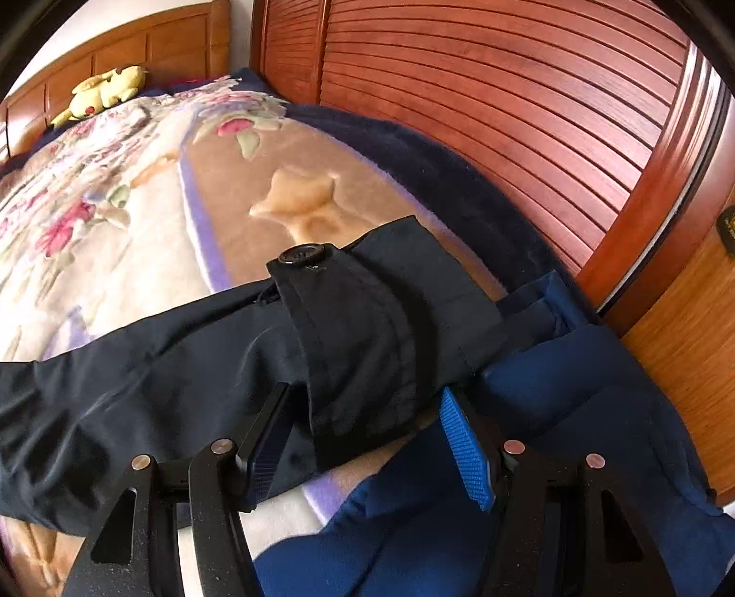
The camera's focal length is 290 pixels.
Question: Estimate the distance from the camera to point (152, 238).
Answer: 174 mm.

Question: What's the 3D distance point (354, 288) to point (120, 275)?
Answer: 179 mm.

Question: In this picture, how far from the camera is point (120, 275)?
Answer: 156 mm.

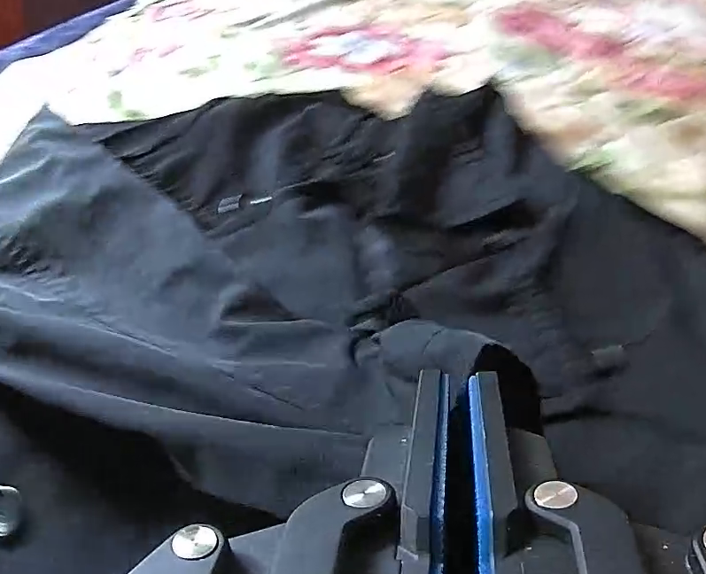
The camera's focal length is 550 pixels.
Question: Estimate the distance from the camera to point (440, 69).
Answer: 513 mm.

Question: What's the 3D distance point (479, 30) to point (109, 211)?
Answer: 535 mm.

Question: In this picture, how far from the camera is point (609, 283)?
Answer: 261 mm.

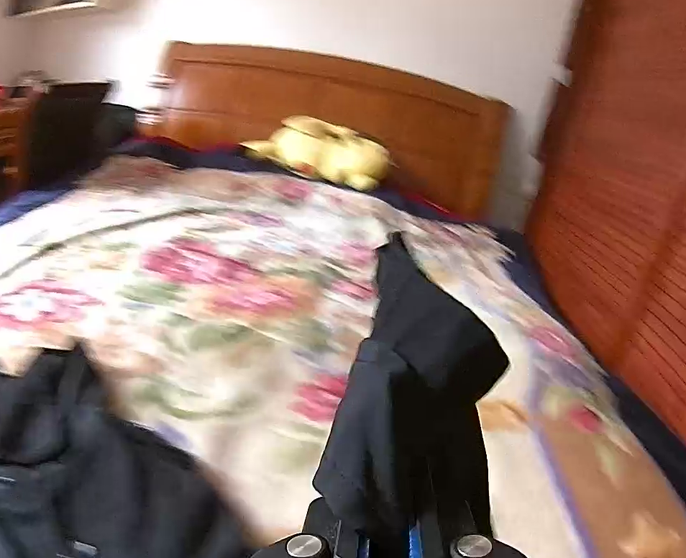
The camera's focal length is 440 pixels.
Question: Estimate the distance from the camera to point (504, 169).
Answer: 1754 mm.

Question: What's the 3D distance point (504, 169) to point (107, 474)?
Answer: 1798 mm.

Question: In this picture, how far from the camera is point (291, 333)?
Answer: 648 mm.

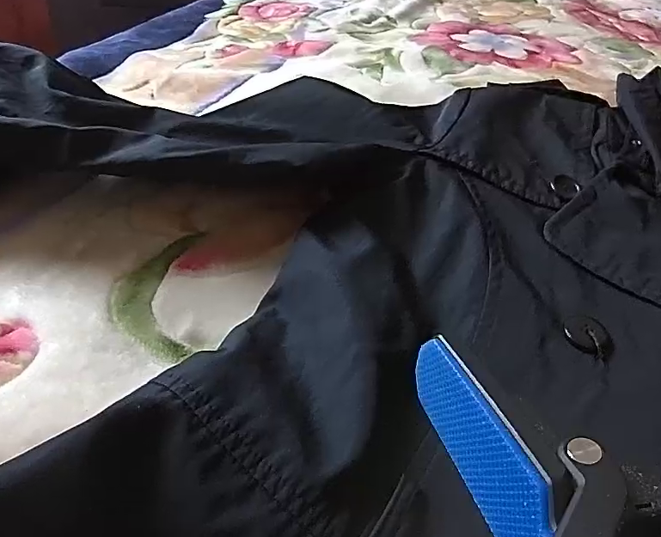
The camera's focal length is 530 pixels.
Question: Estimate the distance from the camera to point (220, 43).
Answer: 577 mm.

Question: What's the 3D distance point (315, 326) to point (35, 436)?
Answer: 124 mm.

Question: In this picture, how far from the camera is point (315, 326)?
Answer: 216 mm.

